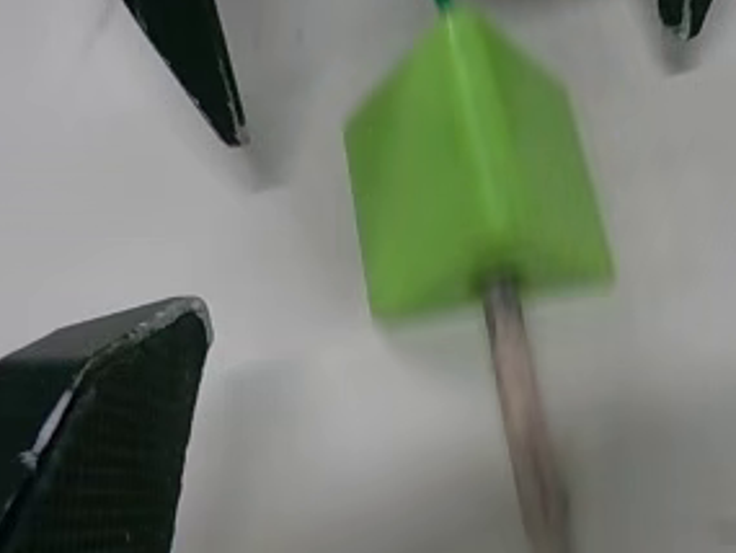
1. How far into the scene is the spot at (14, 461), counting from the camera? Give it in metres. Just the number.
0.067
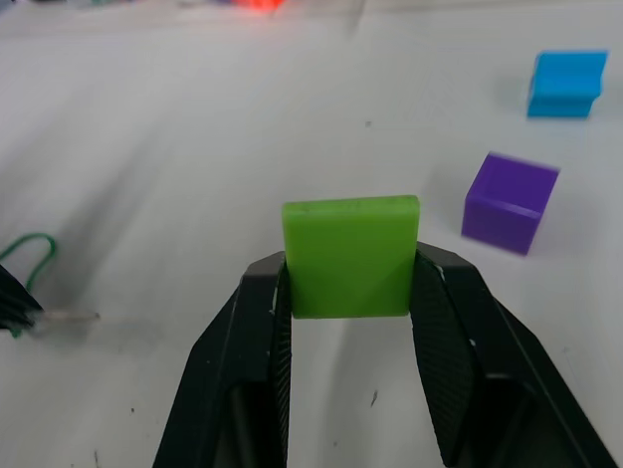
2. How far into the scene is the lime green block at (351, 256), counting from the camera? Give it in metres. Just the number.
0.086
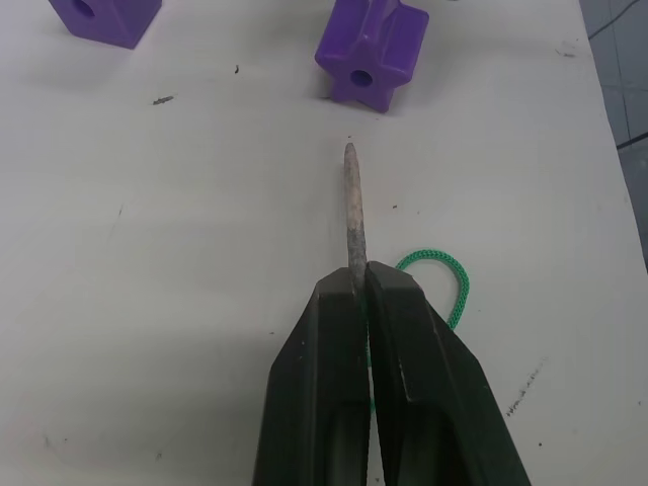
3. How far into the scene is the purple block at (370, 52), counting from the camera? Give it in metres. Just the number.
0.123
